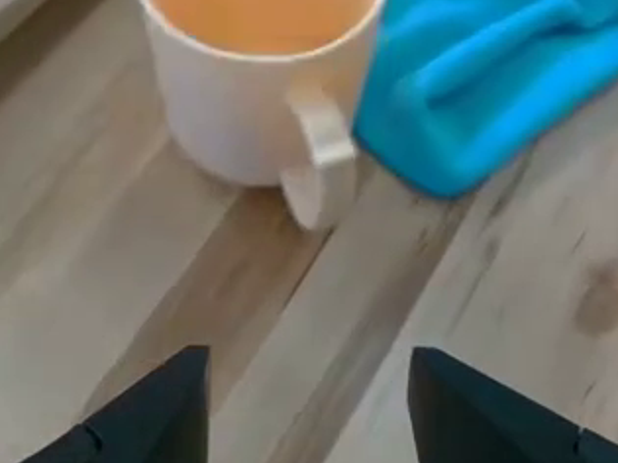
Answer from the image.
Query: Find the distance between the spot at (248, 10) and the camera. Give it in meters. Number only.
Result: 0.276
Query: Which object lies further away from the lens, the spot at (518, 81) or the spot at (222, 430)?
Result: spot at (518, 81)
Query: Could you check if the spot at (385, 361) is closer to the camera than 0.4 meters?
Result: yes
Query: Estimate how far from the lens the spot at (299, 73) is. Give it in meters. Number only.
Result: 0.206
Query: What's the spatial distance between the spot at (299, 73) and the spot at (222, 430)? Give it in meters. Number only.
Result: 0.132
